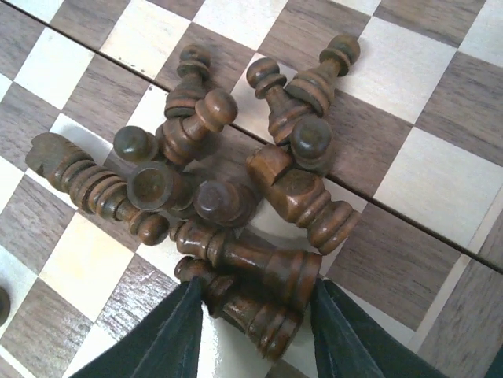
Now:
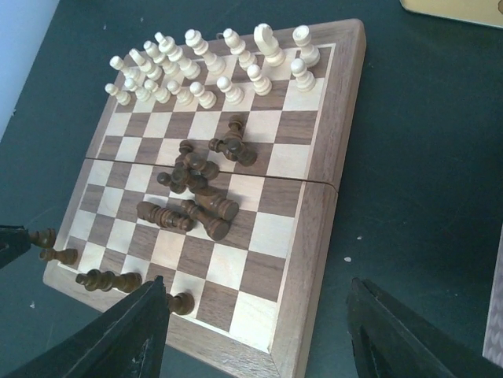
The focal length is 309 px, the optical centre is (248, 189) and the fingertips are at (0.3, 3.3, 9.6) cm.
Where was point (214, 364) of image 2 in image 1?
out of view
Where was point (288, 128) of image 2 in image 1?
[460, 103]
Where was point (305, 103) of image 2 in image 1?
out of view
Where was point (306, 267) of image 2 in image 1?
out of view
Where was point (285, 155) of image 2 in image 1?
[436, 169]
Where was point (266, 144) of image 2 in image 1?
[394, 120]
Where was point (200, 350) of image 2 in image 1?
out of view
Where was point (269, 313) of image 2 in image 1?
out of view
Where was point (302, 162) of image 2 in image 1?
[477, 206]
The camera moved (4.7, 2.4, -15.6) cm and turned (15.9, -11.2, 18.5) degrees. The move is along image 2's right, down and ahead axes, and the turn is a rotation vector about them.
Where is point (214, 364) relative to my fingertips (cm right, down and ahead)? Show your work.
Match in image 1: out of view, so can't triangulate
Estimated depth ≈ 21.8 cm
Right of the camera = (x - centre x) · depth / focal length = (214 - 248) · 21.8 / 309 = -2.4 cm
Down from the camera = (y - centre y) · depth / focal length = (364 - 189) · 21.8 / 309 = 12.3 cm
From the fingertips = (right, down, depth) - fingertips = (-2.4, 12.3, 21.8) - (0.3, 3.3, 9.6) = (-2.7, 9.0, 12.2) cm
Between the fingers? no
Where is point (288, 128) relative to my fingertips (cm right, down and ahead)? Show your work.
Match in image 1: (460, 103)
Lens distortion: small
Without the rotation = (460, 103) rotated by (-15.9, 11.2, -18.5) degrees = (512, 106)
Disparity in x = 512 - 288 = 224 px
Pixels from centre = 512 - 248 = 264 px
Depth = (focal length · move right - pixels from centre · move ahead) / disparity = (309 · 4.7 - 264 · (-15.6)) / 224 = (1452.3 - (-4118.4)) / 224 = 5570.7 / 224 = 24.9 cm
Right of the camera = (x - centre x) · depth / focal length = (288 - 248) · 24.9 / 309 = 3.2 cm
Down from the camera = (y - centre y) · depth / focal length = (128 - 189) · 24.9 / 309 = -4.9 cm
From the fingertips = (right, down, depth) - fingertips = (3.2, -4.9, 24.9) - (0.3, 3.3, 9.6) = (2.9, -8.2, 15.3) cm
Between the fingers? no
